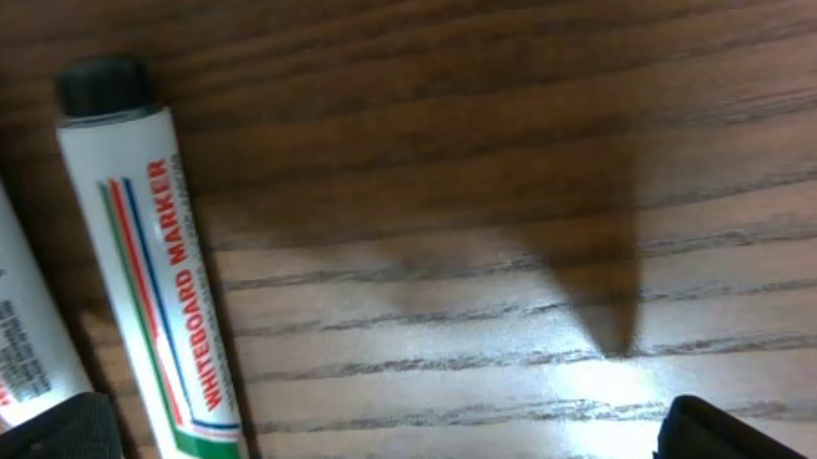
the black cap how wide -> 1.3 cm
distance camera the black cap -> 8.3 cm
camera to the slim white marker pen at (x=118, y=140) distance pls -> 8.2 cm
